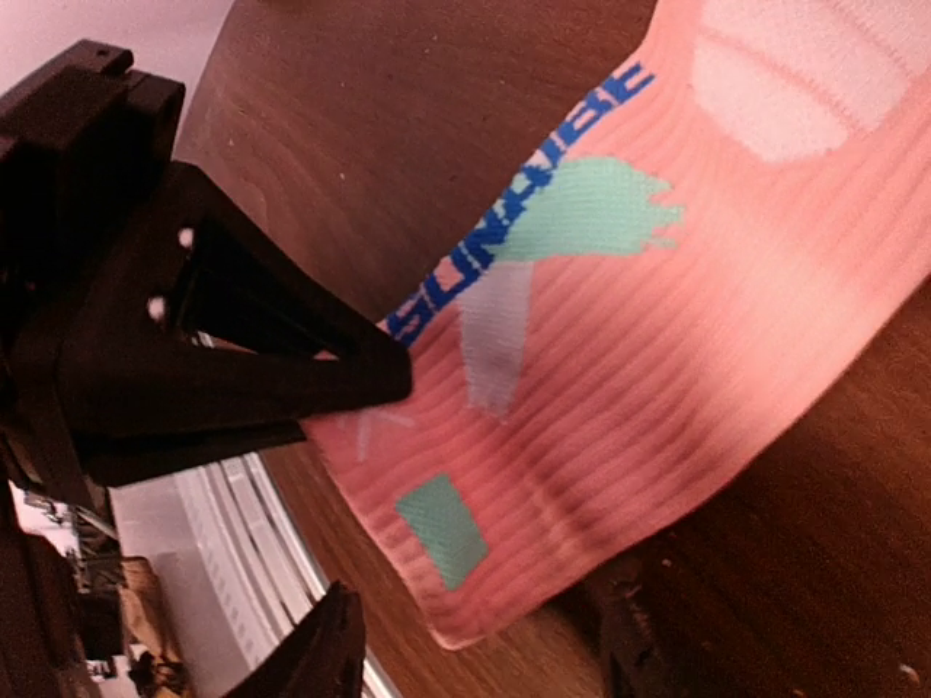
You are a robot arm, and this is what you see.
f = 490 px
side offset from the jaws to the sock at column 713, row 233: right: 4.3 cm
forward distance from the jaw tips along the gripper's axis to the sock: 2.2 cm
